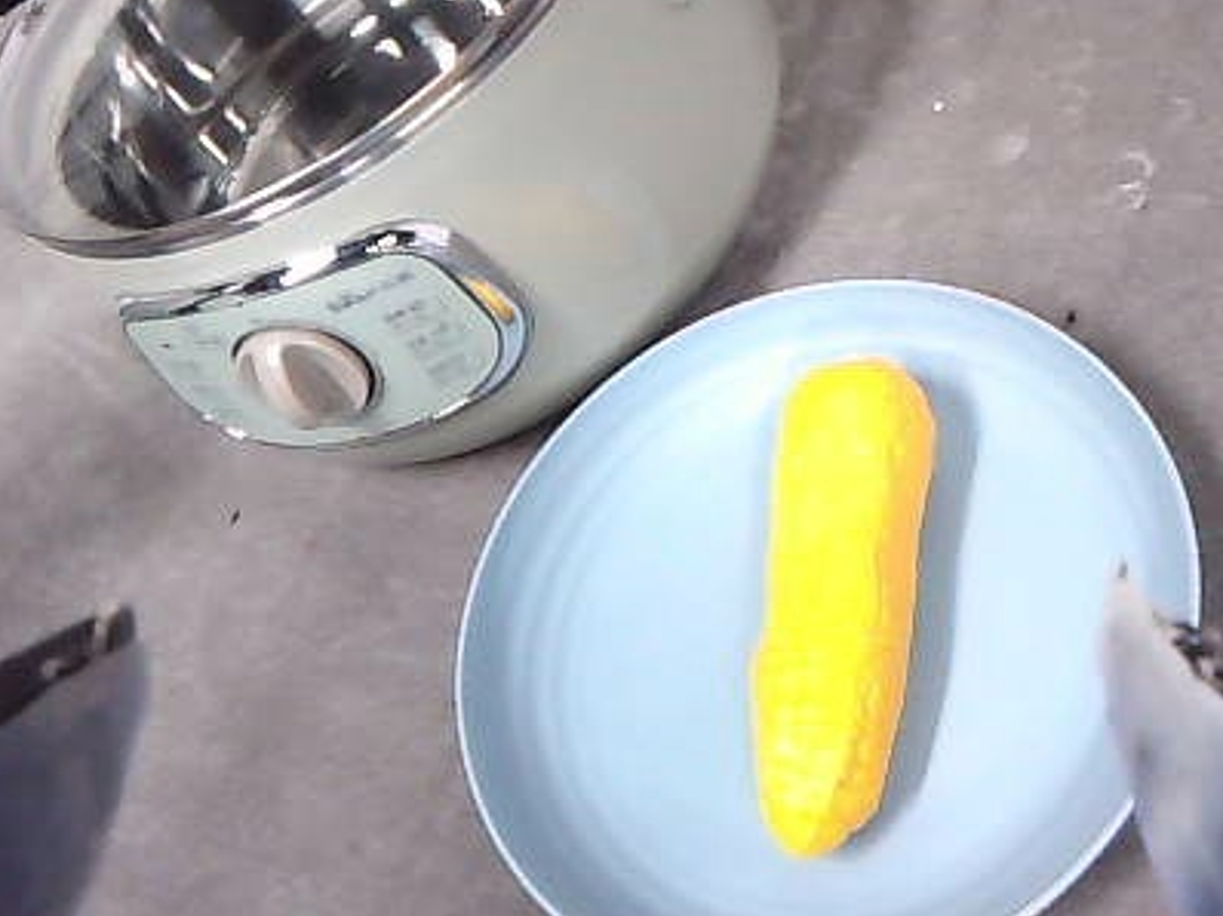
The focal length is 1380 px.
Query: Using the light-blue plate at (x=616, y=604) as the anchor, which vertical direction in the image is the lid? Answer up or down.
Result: up
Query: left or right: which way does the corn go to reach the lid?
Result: left
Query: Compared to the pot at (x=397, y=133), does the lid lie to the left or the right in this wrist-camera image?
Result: left
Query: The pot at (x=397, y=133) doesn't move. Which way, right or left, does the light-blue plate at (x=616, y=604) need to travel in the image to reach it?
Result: left
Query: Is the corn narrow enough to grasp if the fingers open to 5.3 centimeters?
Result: yes
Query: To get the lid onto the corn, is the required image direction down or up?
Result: down
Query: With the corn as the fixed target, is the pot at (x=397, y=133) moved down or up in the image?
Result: down
